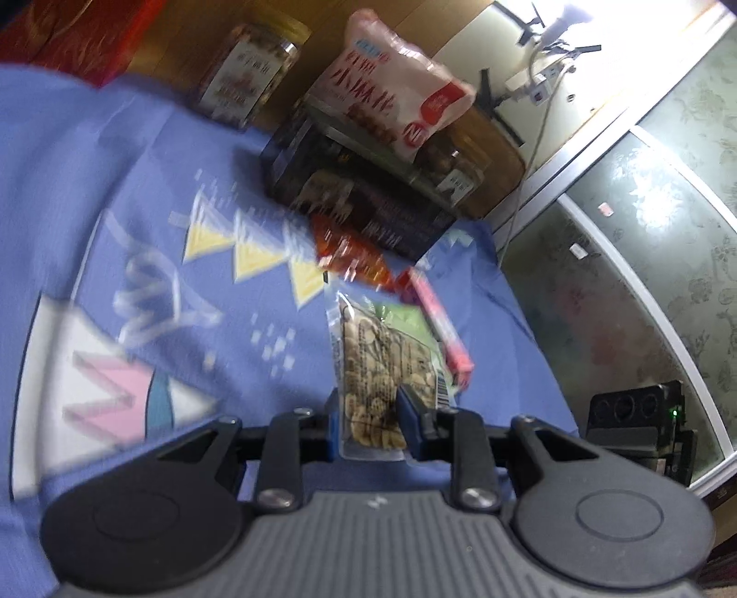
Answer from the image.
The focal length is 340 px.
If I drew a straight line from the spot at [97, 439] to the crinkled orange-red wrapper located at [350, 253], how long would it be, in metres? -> roughly 0.259m
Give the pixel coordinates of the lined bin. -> I don't see the lined bin anywhere in the frame.
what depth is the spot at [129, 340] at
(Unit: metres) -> roughly 0.124m
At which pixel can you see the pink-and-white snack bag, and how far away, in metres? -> [387, 92], 0.399m
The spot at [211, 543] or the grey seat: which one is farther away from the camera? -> I can't tell, because I don't see any grey seat.
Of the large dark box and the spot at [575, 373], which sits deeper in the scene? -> the spot at [575, 373]
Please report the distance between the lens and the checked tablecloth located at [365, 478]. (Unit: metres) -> I can't tell, because I don't see any checked tablecloth.
